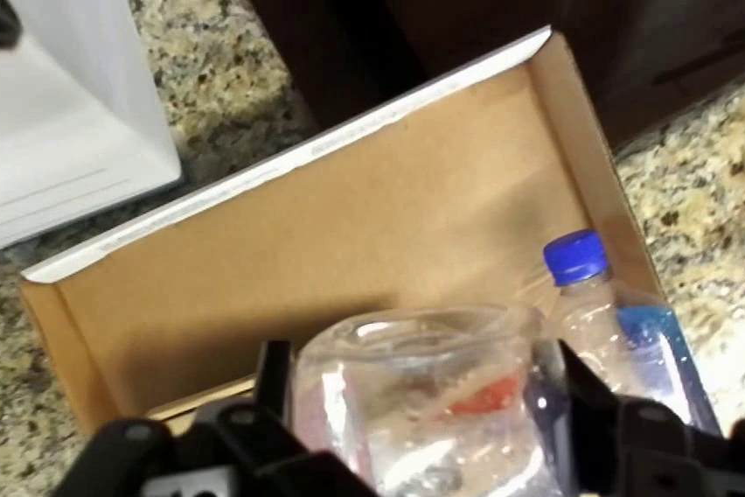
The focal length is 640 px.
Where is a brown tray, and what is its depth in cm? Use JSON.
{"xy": [277, 255], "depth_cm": 39.0}
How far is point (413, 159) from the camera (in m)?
0.386
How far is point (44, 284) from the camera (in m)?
0.374
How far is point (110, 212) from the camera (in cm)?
38.8
